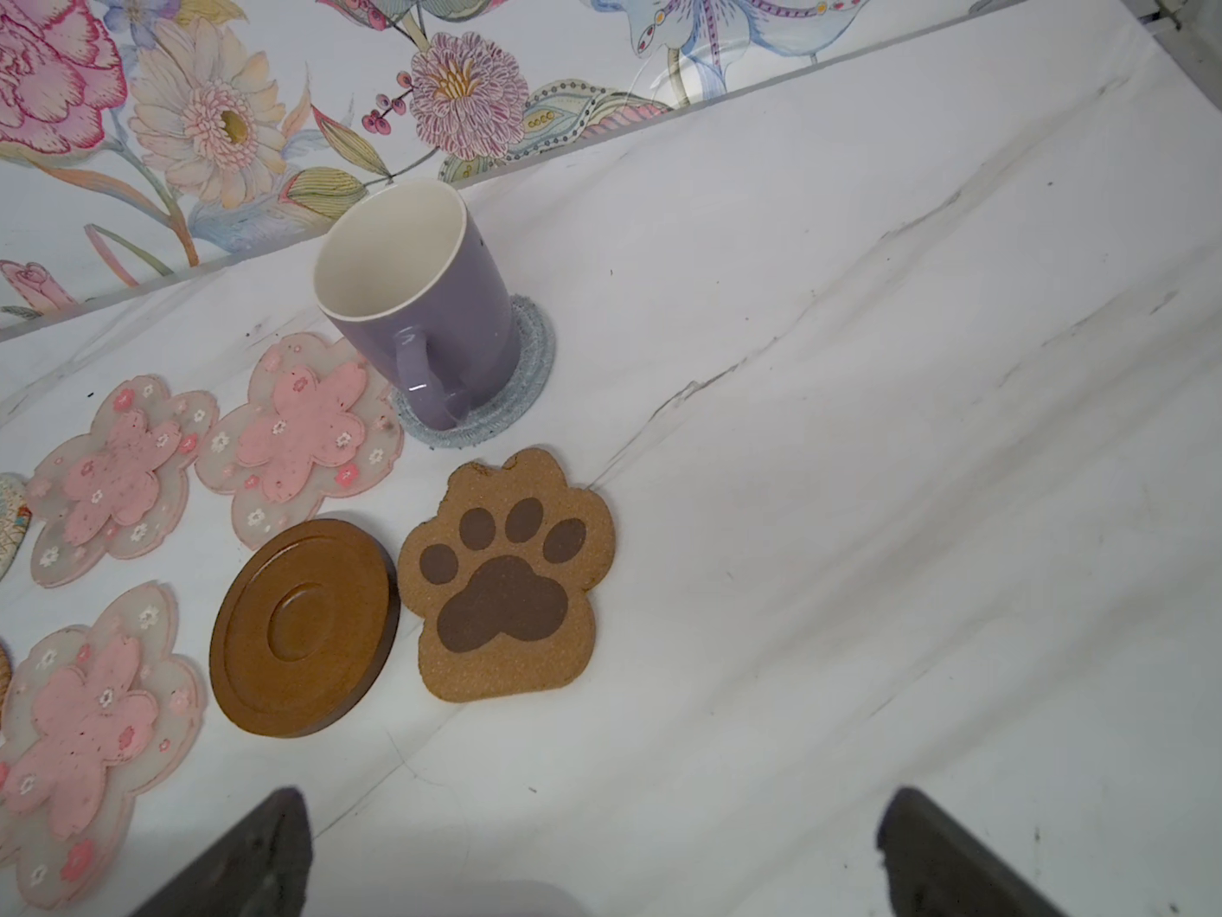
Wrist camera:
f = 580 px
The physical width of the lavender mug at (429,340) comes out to 7.7 centimeters.
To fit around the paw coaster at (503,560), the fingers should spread 11.2 centimeters.
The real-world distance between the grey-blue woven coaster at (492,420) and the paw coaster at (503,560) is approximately 8.2 centimeters.
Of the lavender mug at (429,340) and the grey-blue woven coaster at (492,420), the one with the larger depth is the grey-blue woven coaster.
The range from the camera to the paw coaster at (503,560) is 29.6 centimeters.
